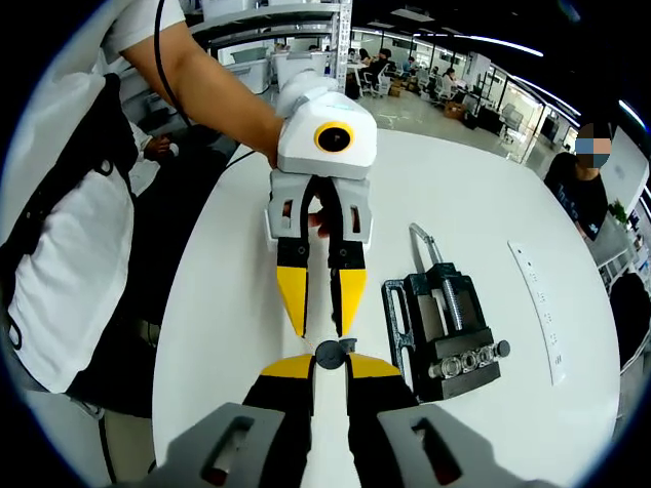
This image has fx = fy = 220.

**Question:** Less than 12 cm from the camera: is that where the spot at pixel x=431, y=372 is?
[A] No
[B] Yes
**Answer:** A

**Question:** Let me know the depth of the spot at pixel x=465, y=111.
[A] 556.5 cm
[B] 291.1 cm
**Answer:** B

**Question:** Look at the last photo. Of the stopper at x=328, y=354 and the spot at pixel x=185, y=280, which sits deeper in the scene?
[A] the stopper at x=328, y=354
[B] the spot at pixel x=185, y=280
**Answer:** B

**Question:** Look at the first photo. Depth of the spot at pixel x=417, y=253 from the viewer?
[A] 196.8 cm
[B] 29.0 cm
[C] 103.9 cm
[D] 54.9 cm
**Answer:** B

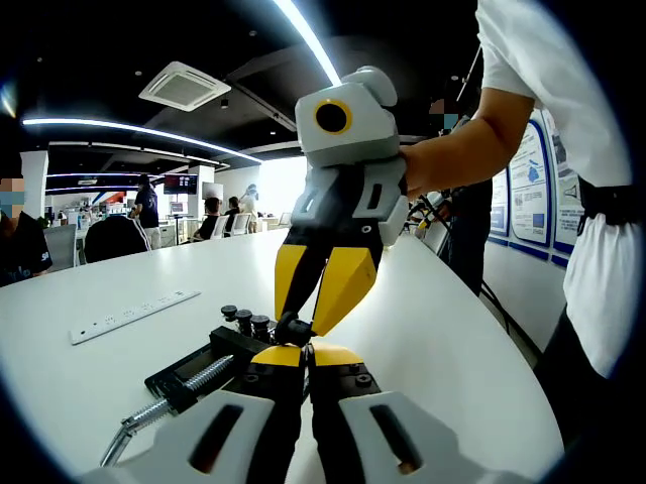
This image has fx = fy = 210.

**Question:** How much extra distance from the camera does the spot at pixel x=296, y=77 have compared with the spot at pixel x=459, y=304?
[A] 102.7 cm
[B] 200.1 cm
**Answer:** B

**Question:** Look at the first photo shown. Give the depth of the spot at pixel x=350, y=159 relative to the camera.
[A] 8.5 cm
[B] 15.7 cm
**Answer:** B

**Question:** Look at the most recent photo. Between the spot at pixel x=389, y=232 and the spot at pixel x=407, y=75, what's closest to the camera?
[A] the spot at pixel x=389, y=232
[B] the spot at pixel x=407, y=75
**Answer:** A

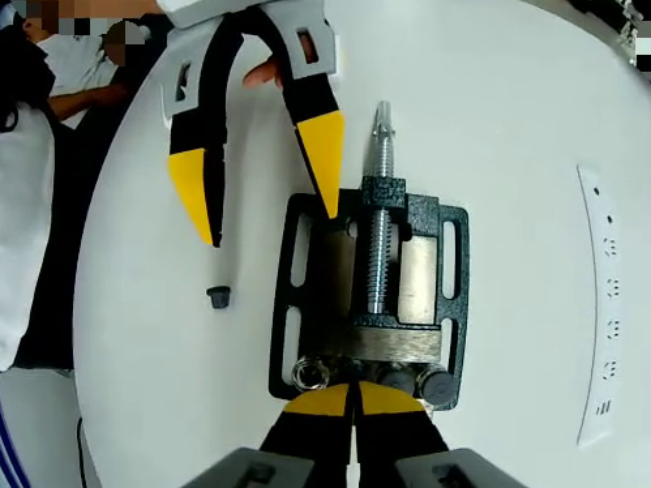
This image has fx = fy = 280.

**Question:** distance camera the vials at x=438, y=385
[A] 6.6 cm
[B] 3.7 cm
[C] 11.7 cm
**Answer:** C

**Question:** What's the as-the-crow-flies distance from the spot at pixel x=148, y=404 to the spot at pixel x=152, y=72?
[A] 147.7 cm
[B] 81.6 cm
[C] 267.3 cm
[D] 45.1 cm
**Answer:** D

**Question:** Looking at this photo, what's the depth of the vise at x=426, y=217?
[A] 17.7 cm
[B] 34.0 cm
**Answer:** A

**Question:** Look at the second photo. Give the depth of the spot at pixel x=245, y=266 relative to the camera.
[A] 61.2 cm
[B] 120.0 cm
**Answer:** A

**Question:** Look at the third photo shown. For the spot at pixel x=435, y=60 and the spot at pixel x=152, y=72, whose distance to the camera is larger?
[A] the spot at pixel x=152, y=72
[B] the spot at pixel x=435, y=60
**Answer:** A

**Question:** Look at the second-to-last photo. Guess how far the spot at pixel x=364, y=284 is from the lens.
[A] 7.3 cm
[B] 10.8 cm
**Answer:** B

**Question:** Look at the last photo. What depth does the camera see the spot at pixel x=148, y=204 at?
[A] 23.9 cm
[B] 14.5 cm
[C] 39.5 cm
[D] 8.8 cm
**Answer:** A

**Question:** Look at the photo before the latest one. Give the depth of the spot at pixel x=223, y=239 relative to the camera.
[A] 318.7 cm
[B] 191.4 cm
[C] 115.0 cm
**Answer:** C

